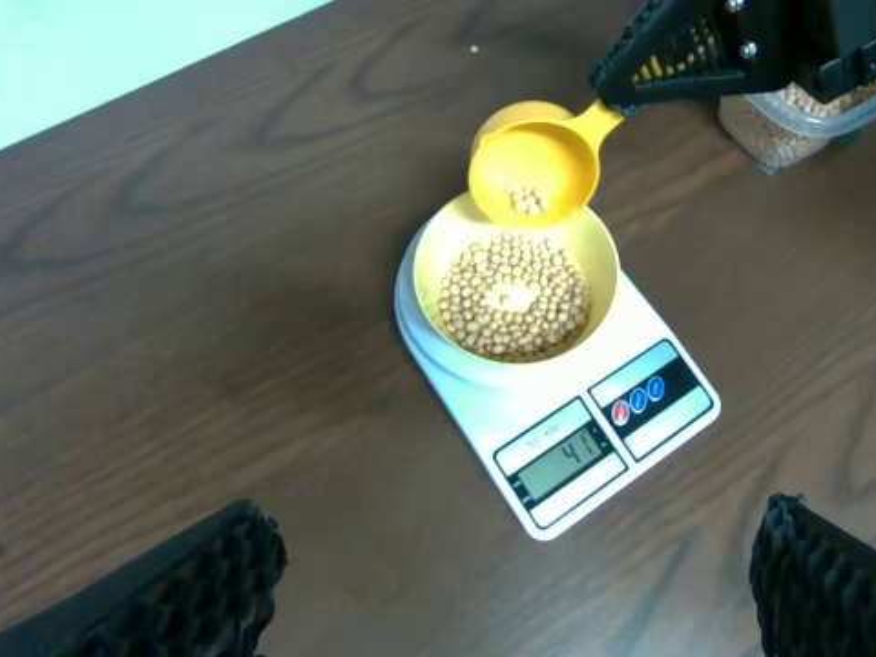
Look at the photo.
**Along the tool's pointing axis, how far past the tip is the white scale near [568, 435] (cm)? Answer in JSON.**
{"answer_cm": 23.6}

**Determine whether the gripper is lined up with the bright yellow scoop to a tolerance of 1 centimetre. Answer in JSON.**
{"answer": false}

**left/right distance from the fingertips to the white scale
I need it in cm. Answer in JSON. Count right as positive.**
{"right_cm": 2.8}

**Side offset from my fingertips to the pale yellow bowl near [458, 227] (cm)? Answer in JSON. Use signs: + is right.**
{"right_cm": -4.1}

